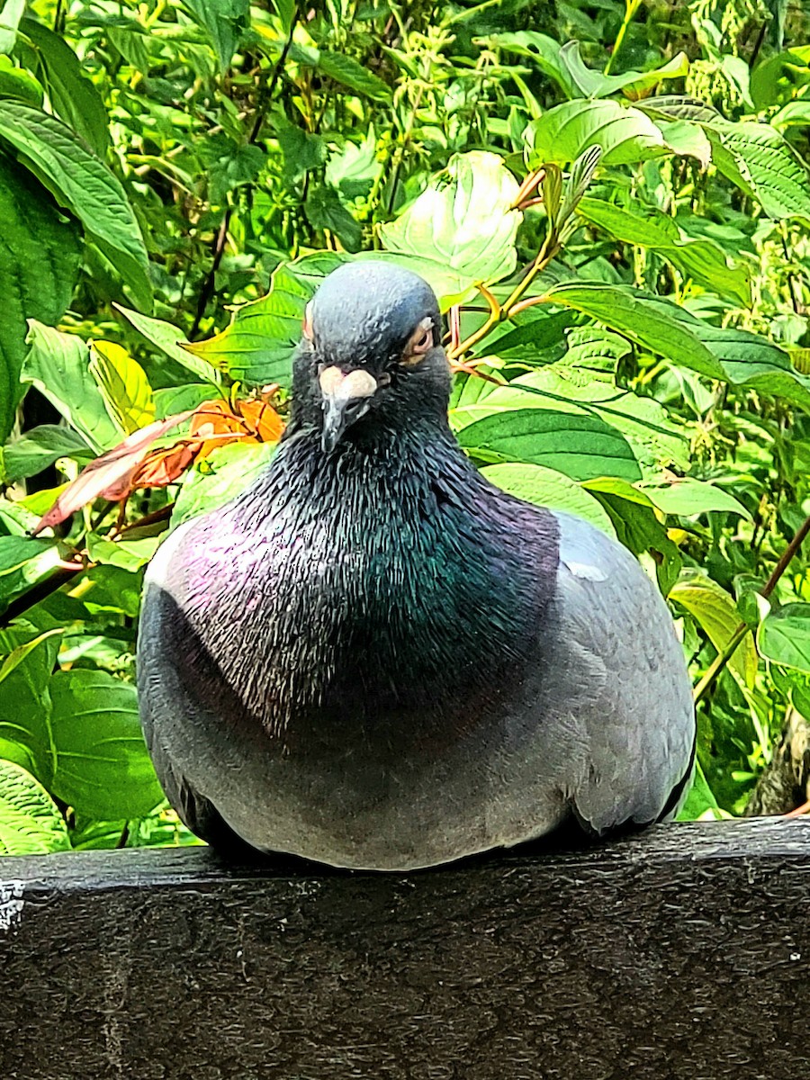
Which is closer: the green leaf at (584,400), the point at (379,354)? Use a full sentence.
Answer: Out of the green leaf at (584,400) and the point at (379,354), closest to the camera is the point at (379,354).
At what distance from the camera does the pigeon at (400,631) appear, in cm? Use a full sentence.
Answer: The camera sees the pigeon at (400,631) at a depth of 40.7 centimetres.
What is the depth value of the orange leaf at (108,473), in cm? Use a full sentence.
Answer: From the viewpoint of this photo, the orange leaf at (108,473) is 45.0 centimetres away.
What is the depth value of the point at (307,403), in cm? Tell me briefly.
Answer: The camera depth at the point at (307,403) is 42.3 centimetres.
